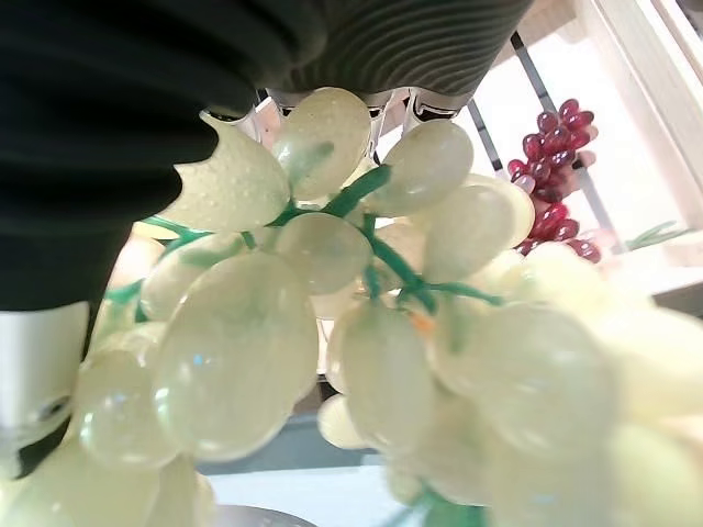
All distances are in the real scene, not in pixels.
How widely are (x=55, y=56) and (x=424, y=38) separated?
0.195 feet

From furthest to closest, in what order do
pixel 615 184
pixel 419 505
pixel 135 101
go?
pixel 615 184 > pixel 419 505 > pixel 135 101

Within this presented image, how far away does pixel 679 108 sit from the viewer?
1.073 feet

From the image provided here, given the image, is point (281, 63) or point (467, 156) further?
point (467, 156)

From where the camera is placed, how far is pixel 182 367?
6.7 cm

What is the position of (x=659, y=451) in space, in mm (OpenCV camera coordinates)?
(77, 40, 81)

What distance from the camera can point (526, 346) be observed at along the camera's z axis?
8.0 centimetres

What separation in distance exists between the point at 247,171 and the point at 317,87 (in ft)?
0.074

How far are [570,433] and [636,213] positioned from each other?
0.442 meters

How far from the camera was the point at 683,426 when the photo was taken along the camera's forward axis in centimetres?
8.2

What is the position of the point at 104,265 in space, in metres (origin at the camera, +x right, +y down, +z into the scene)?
(-0.040, -0.003, 0.062)

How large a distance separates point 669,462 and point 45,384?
0.135 metres

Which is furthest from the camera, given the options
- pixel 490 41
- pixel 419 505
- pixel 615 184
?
pixel 615 184

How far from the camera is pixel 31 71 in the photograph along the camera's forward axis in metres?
0.043

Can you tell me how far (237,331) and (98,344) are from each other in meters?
0.028

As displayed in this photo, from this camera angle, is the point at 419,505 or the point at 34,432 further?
the point at 419,505

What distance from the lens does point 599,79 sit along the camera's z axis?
40.1 centimetres

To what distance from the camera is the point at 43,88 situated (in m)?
0.045

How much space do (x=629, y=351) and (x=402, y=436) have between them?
0.217ft

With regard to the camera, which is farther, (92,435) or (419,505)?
(419,505)

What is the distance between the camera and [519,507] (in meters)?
0.083

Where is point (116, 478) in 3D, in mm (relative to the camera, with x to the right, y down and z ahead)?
(-43, 39, 71)

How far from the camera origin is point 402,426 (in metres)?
0.085
